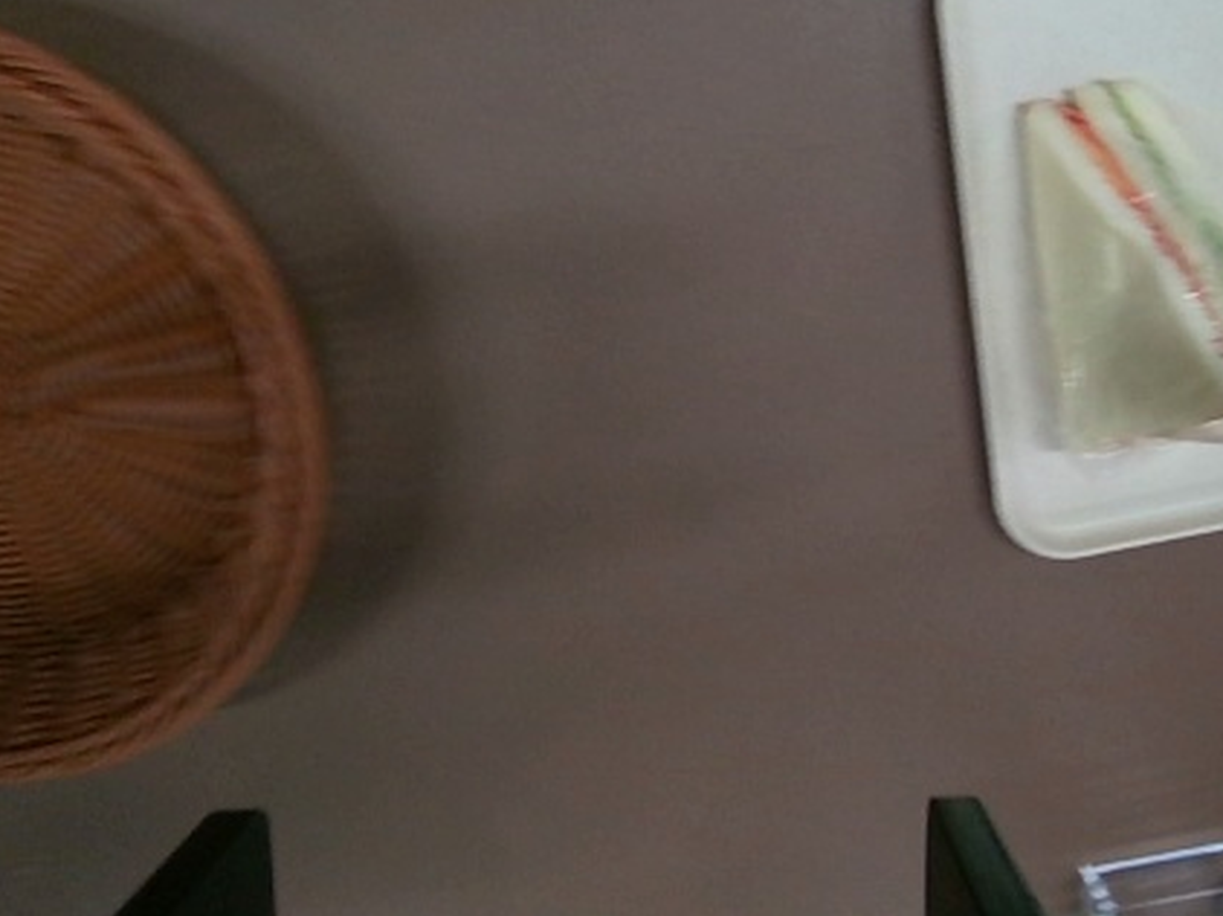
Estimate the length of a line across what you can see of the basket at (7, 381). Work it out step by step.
Actual size ≈ 25.8 cm
Edge pixels: (81, 73), (81, 769)
Apparent size = 769 − 73 = 696 px
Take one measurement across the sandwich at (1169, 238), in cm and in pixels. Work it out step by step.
Actual size ≈ 13.9 cm
Edge pixels: (1152, 93), (1193, 439)
Apparent size = √((1193 − 1152)² + (439 − 93)²) = 348 px
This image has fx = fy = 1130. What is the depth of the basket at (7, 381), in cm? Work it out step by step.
Depth = focal length × actual size / apparent size = 1130 × 25.8 / 696 = 41.9 cm
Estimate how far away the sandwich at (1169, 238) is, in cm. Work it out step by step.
Depth = focal length × actual size / apparent size = 1130 × 13.9 / 348 = 45.1 cm
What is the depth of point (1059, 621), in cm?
50.7
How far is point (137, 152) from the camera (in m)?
0.369
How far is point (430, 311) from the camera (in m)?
0.446
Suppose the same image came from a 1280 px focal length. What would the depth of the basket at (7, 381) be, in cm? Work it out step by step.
Depth = focal length × actual size / apparent size = 1280 × 25.8 / 696 = 47.4 cm
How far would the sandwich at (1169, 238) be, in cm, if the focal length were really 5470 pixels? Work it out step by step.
Depth = focal length × actual size / apparent size = 5470 × 13.9 / 348 = 218.5 cm
